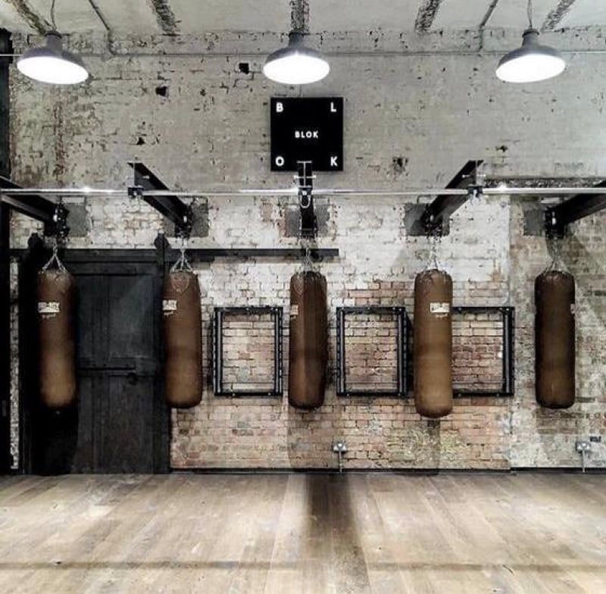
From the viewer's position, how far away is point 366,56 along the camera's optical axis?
18.6 ft

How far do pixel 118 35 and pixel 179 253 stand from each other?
81.3 inches

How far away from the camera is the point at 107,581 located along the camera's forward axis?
3.22 m

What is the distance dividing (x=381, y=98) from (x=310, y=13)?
3.14 feet

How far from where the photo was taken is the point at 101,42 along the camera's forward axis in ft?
18.7

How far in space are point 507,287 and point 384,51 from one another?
7.88 ft

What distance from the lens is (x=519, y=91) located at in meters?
5.62

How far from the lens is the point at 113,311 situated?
5.62m

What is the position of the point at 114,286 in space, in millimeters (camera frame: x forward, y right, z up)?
(5629, -1695, 92)

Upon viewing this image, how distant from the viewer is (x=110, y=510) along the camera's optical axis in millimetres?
4465

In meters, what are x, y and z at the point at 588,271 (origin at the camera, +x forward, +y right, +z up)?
(5.58, 2.55, 0.23)

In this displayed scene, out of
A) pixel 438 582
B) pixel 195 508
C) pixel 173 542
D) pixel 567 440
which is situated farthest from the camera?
pixel 567 440

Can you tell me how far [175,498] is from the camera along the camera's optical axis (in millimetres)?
4762

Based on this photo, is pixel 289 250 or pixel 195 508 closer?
pixel 195 508

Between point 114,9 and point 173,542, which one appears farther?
point 114,9

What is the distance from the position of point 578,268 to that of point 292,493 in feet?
10.5

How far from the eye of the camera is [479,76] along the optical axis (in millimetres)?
5652

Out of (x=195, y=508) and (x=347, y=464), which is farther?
(x=347, y=464)

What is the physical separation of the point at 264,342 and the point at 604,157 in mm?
3480

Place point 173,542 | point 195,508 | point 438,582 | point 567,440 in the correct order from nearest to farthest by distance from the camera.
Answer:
point 438,582
point 173,542
point 195,508
point 567,440

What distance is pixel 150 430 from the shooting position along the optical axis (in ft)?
18.3

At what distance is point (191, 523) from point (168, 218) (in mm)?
2535

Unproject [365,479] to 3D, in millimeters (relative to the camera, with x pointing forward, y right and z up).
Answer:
(5336, 533, -1562)
